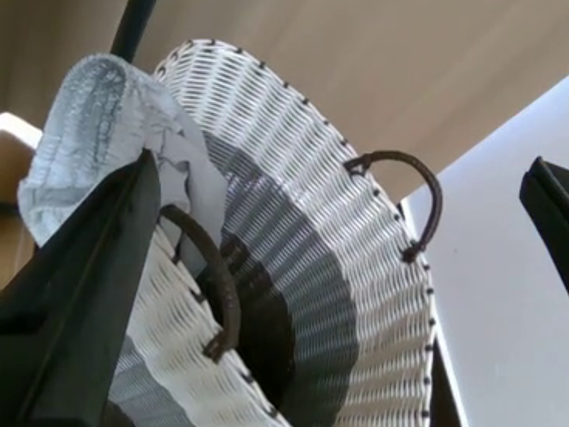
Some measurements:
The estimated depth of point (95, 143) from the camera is 35.7 centimetres.
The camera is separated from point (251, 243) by 79.5 centimetres.
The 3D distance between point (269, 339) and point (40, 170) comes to 53.6 centimetres.
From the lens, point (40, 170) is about 36.4 centimetres away.
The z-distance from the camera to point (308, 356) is 75.5 centimetres.
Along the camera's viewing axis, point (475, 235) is 101.6 centimetres out.
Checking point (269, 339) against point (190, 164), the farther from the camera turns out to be point (269, 339).
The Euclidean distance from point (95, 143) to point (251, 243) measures 45.6 centimetres.
